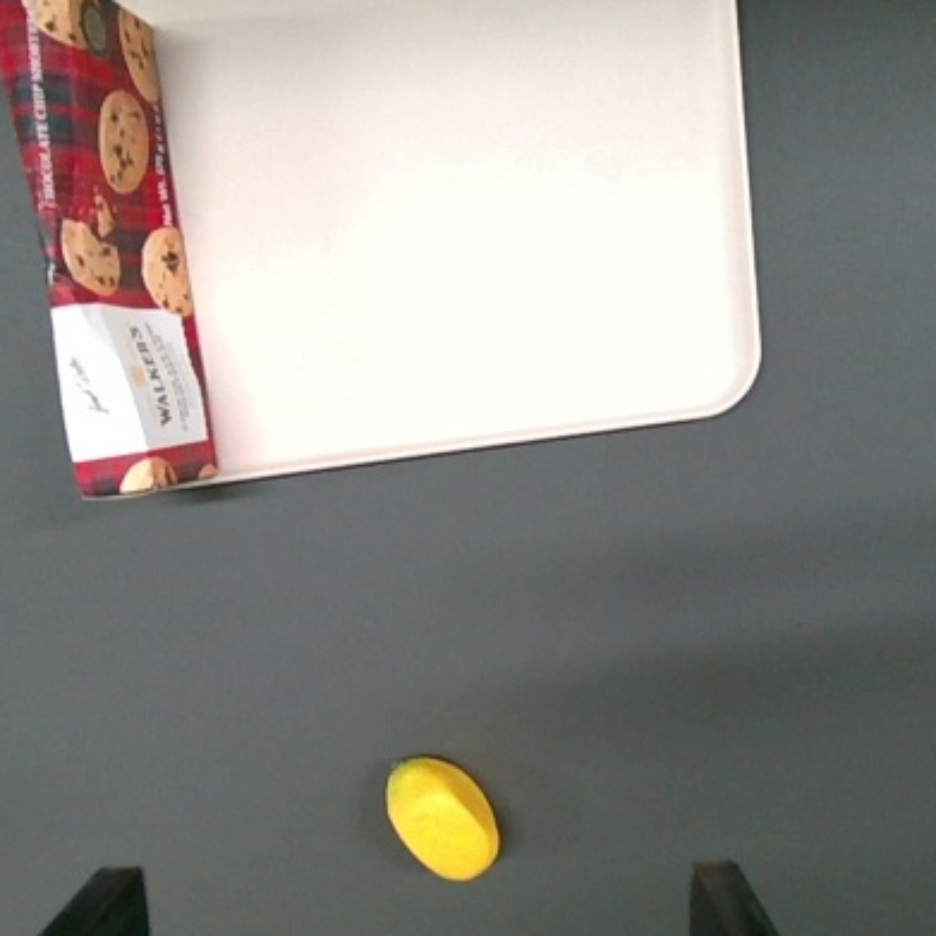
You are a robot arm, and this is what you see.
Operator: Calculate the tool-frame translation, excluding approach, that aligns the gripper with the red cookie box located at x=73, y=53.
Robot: Shift 17.2cm left and 24.1cm up.
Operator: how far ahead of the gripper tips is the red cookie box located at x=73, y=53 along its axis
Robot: 30.1cm along the approach axis.
